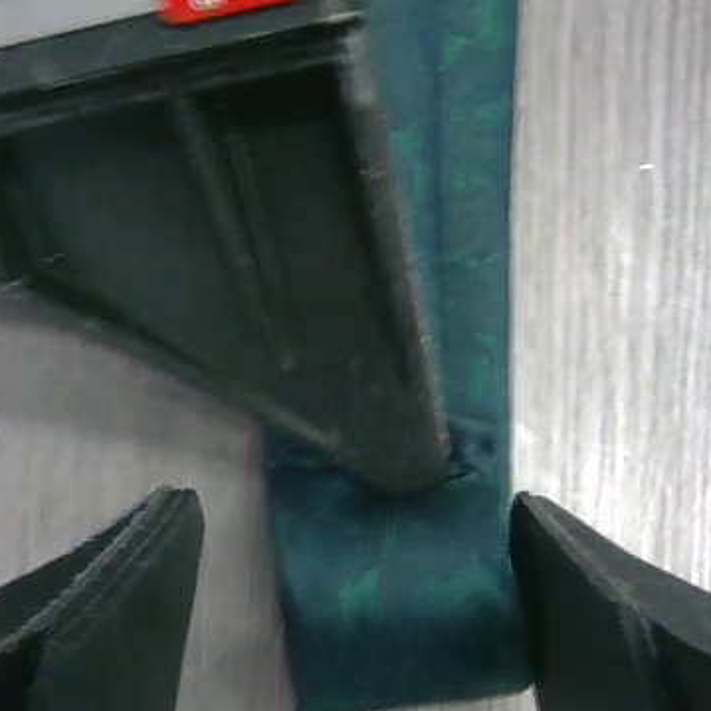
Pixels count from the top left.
### How far is it from the fingertips to the teal fabric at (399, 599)? Answer in a sentence.
The gap is 0.7 in.

